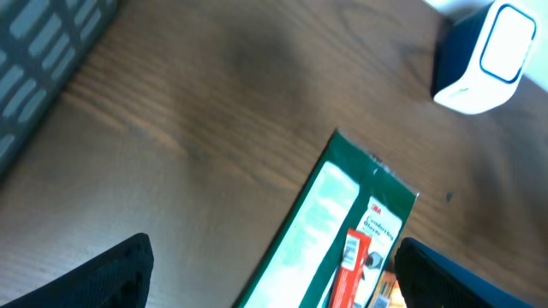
**Question:** How far ahead of the fingertips is the orange-edged packet at (358, 240), measured along the gripper's pointing direction? Use a full sentence.
**Answer:** To be level with the orange-edged packet at (358, 240), the gripper must still advance 16.2 centimeters.

**Question:** How far ahead of the fingertips is the green packet at (354, 196), measured along the gripper's pointing direction? Use a full sentence.
**Answer:** To be level with the green packet at (354, 196), the gripper must still advance 19.3 centimeters.

**Question:** Is the green packet at (354, 196) leftward or rightward of the gripper? Use a full sentence.
**Answer:** To reach the green packet at (354, 196), the hand has to go right.

**Question:** My fingers vs the orange-edged packet at (358, 240): how far apart, left to right? Use a full sentence.
**Answer:** Centering the tool tip on the orange-edged packet at (358, 240) calls for a sideways translation of 9.1 centimeters right.

